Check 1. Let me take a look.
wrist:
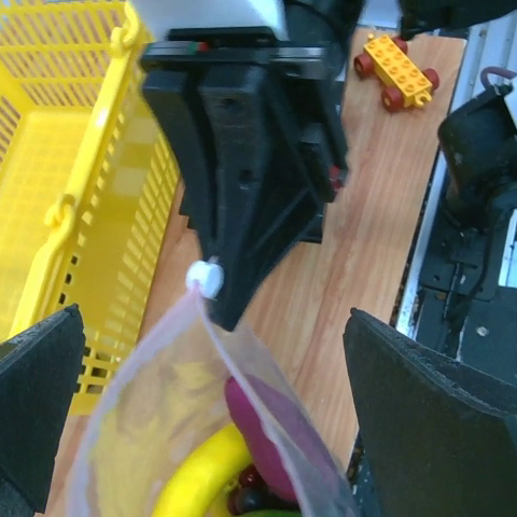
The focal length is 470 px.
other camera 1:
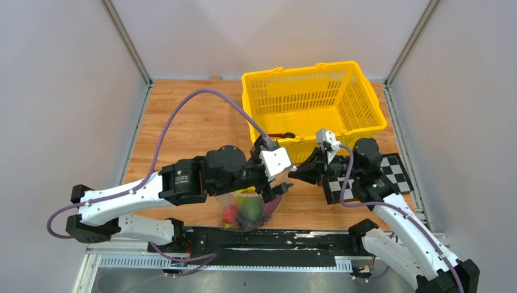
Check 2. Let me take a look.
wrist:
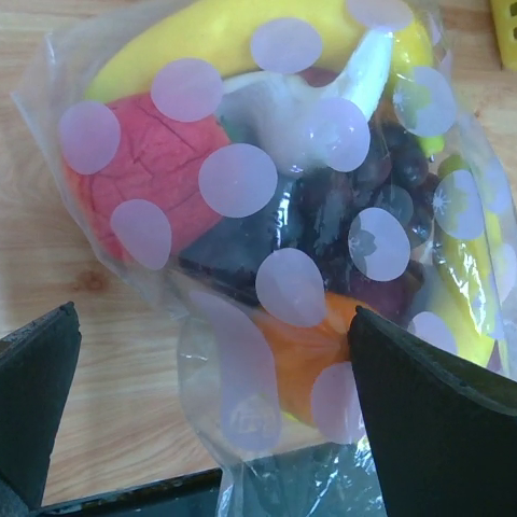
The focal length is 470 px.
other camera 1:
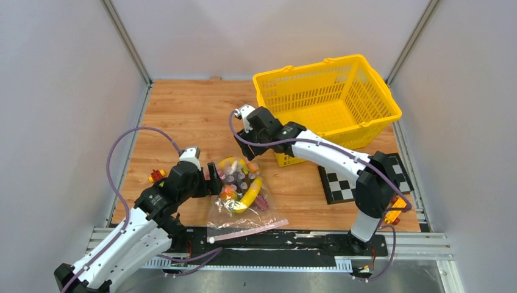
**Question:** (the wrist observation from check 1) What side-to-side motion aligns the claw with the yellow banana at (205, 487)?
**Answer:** About 0.007 metres left.

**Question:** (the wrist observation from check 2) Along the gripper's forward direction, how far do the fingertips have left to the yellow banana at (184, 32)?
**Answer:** 0.091 metres.

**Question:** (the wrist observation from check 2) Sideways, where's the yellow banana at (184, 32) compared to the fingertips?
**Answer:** Just about 0.011 metres left.

